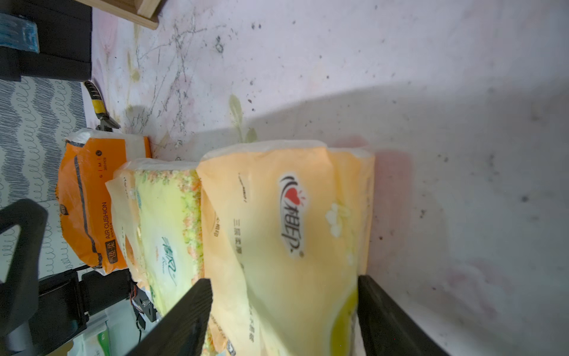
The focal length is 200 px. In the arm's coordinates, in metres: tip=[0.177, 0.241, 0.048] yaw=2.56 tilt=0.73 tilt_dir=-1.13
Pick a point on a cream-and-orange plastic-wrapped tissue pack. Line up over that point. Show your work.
Cream-and-orange plastic-wrapped tissue pack: pixel (287, 194)
Spot straight below the gripper: (282, 287)
Error right in the picture ≈ 0.009 m
Error up in the picture ≈ 0.045 m
Picture right, in the arm's axes = (cos(yaw), sin(yaw)) = (cos(2.56), sin(2.56)) = (-0.836, 0.549)
Picture up, in the arm's axes = (-sin(yaw), cos(yaw)) = (-0.549, -0.836)
Move = error right × picture right + error up × picture up = 0.009 × (-0.836, 0.549) + 0.045 × (-0.549, -0.836) = (-0.032, -0.033) m
Goal = tip + move = (0.177, 0.241) + (-0.032, -0.033) = (0.145, 0.208) m
Length of the move = √((-0.032)² + (-0.033)²) = 0.046 m
Lined up before moving (within 0.02 m)? 0.046 ≥ 0.02, so no
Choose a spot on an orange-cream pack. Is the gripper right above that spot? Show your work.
Orange-cream pack: pixel (97, 151)
Spot straight below the gripper: (282, 287)
Error right in the picture ≈ -0.247 m
Error up in the picture ≈ 0.059 m
Picture right, in the arm's axes = (cos(yaw), sin(yaw)) = (cos(2.56), sin(2.56)) = (-0.836, 0.549)
Picture up, in the arm's axes = (-sin(yaw), cos(yaw)) = (-0.549, -0.836)
Move = error right × picture right + error up × picture up = -0.247 × (-0.836, 0.549) + 0.059 × (-0.549, -0.836) = (0.174, -0.185) m
Goal = tip + move = (0.177, 0.241) + (0.174, -0.185) = (0.351, 0.056) m
Length of the move = √(0.174² + (-0.185)²) = 0.254 m
Lined up (within 0.02 m)? 0.254 ≥ 0.02, so no
